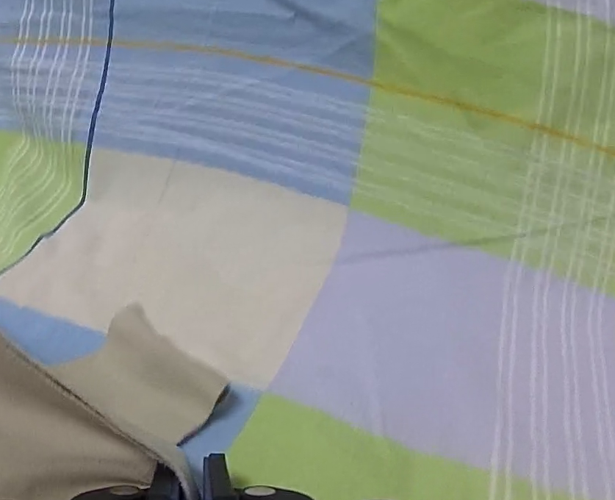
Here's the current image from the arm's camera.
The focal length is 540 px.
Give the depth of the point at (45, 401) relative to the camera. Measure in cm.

14.7

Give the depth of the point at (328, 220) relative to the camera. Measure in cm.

31.4

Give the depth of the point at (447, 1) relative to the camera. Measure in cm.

28.2

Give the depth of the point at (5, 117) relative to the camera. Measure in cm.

35.8

